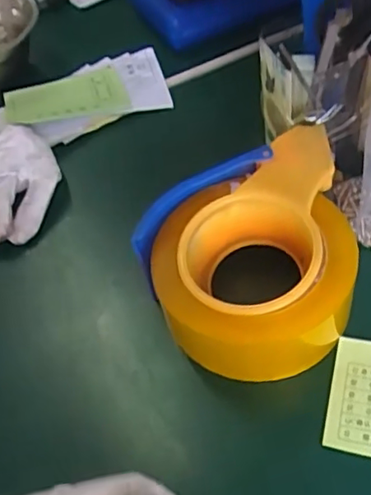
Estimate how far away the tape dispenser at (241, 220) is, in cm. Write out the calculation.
Endpoints: (216, 165), (306, 370)
True size ~ 13.1 cm
Size in pixels = sqrt((306 - 216)**2 + (370 - 165)**2) = 224 px
Focal length ~ 590 px
Distance = focal length * true size / size in pixels = 590 * 13.1 / 224 = 34.5 cm
